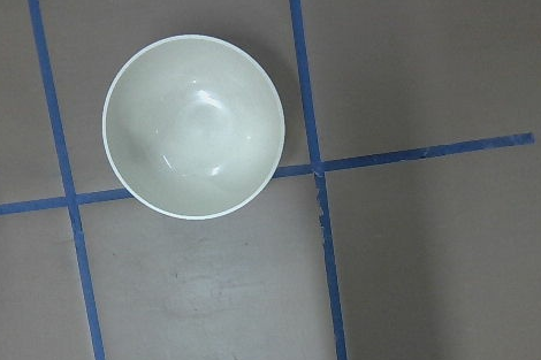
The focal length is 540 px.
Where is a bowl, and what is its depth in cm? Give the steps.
Pixel: (192, 114)
Endpoints: (193, 35), (193, 219)
Apparent size = 219 - 35 = 184 px
Actual size: about 15.7 cm
Distance = focal length * actual size / apparent size = 540 * 15.7 / 184 = 46.1 cm
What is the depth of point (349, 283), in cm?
53.2
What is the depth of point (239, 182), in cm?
49.7
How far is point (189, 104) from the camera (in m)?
0.51
